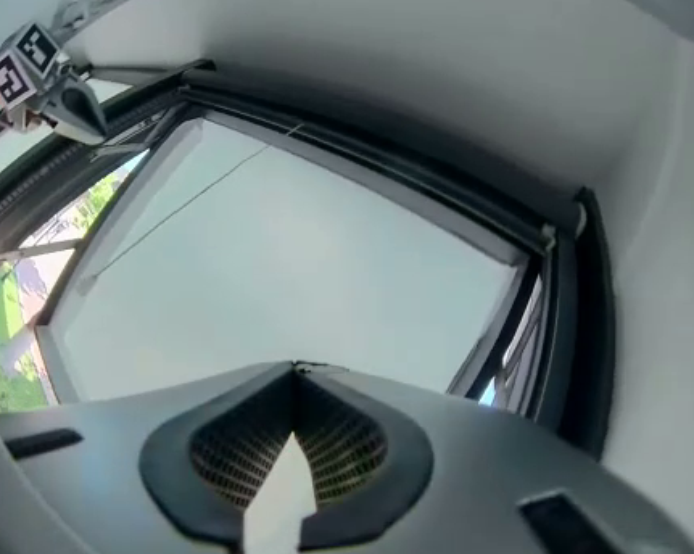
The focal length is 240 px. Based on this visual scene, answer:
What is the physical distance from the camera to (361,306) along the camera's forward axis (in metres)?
0.374

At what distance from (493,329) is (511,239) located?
0.125 m

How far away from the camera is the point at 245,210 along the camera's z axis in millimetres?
420

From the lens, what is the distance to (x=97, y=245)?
1.309 feet

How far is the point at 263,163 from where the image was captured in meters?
0.444

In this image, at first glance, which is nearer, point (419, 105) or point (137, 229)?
point (419, 105)

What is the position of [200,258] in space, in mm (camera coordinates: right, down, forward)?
(-270, -29, 397)

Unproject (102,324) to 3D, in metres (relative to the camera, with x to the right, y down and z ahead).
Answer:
(-0.508, 0.126, 0.360)

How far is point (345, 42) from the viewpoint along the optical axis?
0.306 meters

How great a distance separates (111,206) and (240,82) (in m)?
0.431

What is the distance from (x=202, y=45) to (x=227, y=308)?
69.4cm

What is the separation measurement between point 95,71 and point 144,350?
1898 mm

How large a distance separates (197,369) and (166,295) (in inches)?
6.03

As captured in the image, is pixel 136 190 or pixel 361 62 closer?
pixel 361 62

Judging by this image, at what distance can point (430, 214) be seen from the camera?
1.239 feet

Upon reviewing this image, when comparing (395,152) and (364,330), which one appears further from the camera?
(364,330)

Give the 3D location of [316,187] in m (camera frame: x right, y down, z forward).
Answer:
(-0.053, -0.165, 0.427)

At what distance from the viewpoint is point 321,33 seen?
0.997 feet

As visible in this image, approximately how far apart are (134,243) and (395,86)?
2.031 ft

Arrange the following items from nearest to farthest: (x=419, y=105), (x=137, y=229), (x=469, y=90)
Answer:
(x=469, y=90) < (x=419, y=105) < (x=137, y=229)

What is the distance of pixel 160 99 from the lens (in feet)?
1.205

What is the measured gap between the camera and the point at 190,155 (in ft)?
1.508

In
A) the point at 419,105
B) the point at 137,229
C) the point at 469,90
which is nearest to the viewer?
the point at 469,90
